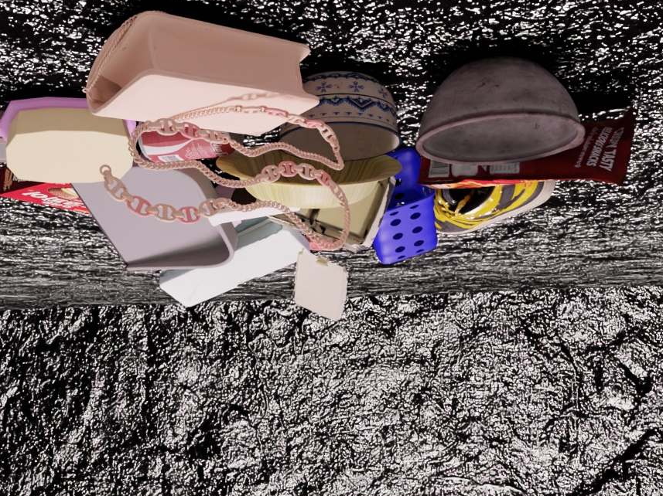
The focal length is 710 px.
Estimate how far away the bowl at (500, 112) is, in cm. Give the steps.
Endpoints: (416, 141), (584, 128)
Real size ≈ 15.1 cm
Size in the image = √((584 − 416)² + (141 − 128)²) = 169 px
Distance from the camera = focal length × real size ÷ size in the image = 710 × 15.1 ÷ 169 = 63.4 cm
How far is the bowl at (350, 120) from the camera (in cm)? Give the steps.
Endpoints: (280, 131), (398, 131)
Real size ≈ 10.9 cm
Size in the image = 398 − 280 = 118 px
Distance from the camera = focal length × real size ÷ size in the image = 710 × 10.9 ÷ 118 = 65.6 cm
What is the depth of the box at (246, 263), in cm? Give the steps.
Endpoints: (160, 288), (296, 229)
Real size ≈ 19.1 cm
Size in the image = √((296 − 160)² + (288 − 229)²) = 148 px
Distance from the camera = focal length × real size ÷ size in the image = 710 × 19.1 ÷ 148 = 91.6 cm
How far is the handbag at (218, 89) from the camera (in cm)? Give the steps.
Endpoints: (85, 89), (341, 156)
Real size ≈ 20.5 cm
Size in the image = √((341 − 85)² + (156 − 89)²) = 265 px
Distance from the camera = focal length × real size ÷ size in the image = 710 × 20.5 ÷ 265 = 54.9 cm
